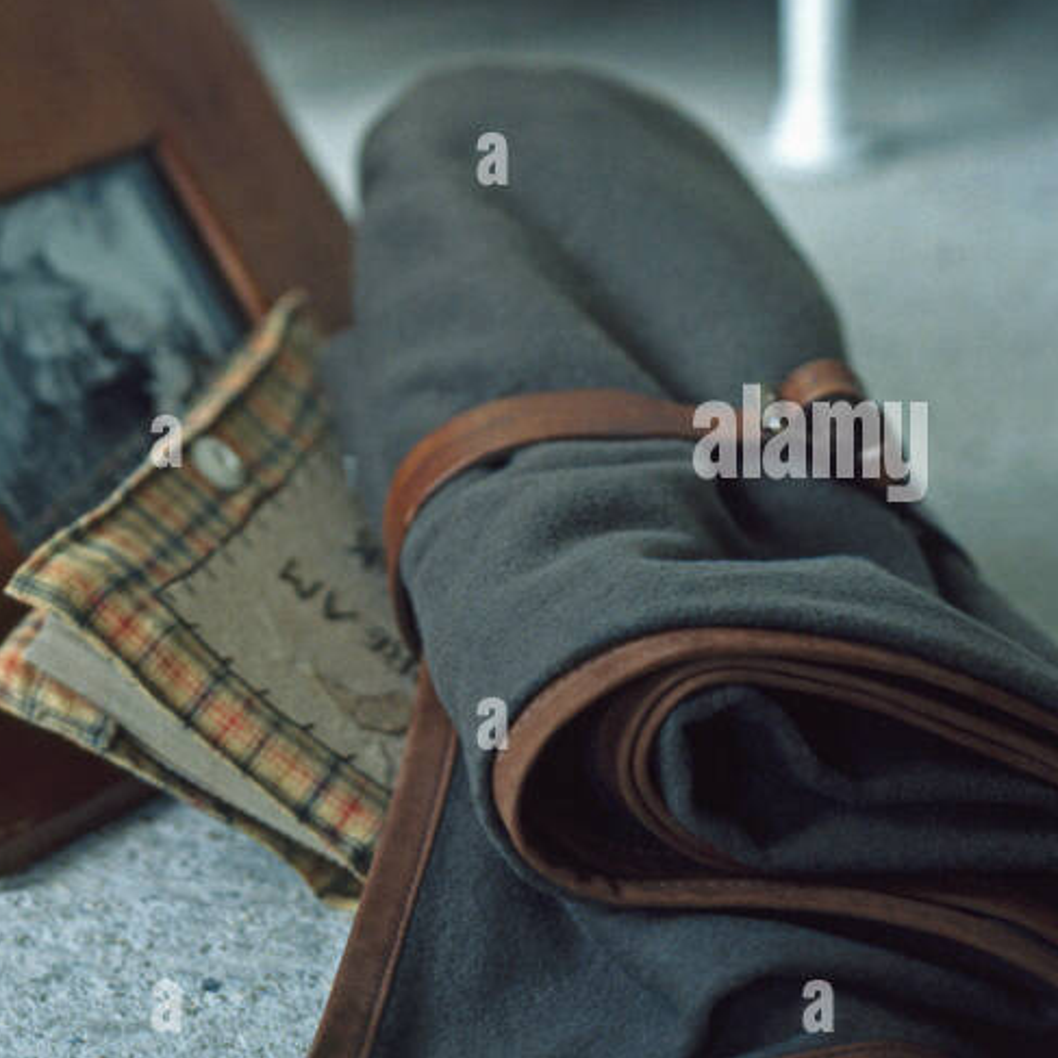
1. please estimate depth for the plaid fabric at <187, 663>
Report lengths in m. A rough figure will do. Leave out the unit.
0.95
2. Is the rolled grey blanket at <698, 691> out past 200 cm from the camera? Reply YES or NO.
NO.
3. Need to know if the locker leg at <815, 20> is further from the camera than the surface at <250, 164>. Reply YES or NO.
YES.
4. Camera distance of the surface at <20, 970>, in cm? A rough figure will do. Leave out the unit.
92
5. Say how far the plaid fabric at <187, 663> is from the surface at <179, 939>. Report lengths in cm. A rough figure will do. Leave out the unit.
6
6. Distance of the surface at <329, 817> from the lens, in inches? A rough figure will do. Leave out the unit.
37
